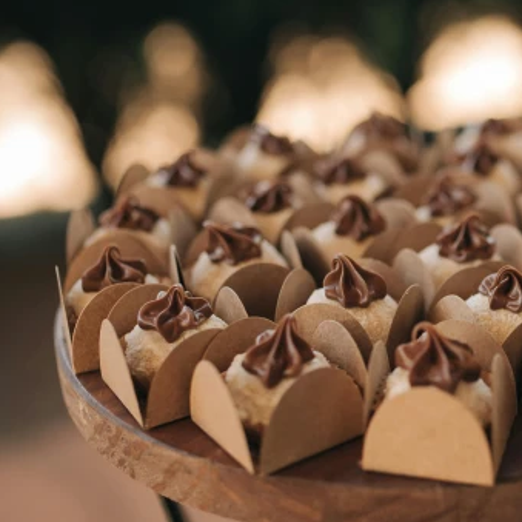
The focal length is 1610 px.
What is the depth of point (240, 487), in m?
0.471
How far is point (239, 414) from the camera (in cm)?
47.6
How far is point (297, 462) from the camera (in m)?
0.476
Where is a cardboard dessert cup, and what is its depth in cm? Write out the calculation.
Pixel: (296, 408)
Opposite edges: (190, 402), (362, 398)
Span in pixels = sqrt((362 - 190)^2 + (402 - 398)^2) = 172 px
True span: about 5.1 cm
Distance = focal length * true span / span in pixels = 1610 * 5.1 / 172 = 47.7 cm
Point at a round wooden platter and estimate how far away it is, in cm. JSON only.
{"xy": [407, 501], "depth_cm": 46.3}
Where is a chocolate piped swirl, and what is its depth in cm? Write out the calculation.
Pixel: (436, 359)
Opposite edges: (398, 347), (479, 374)
Span in pixels = sqrt((479 - 398)^2 + (374 - 347)^2) = 85 px
True span: about 2.5 cm
Distance = focal length * true span / span in pixels = 1610 * 2.5 / 85 = 47.4 cm
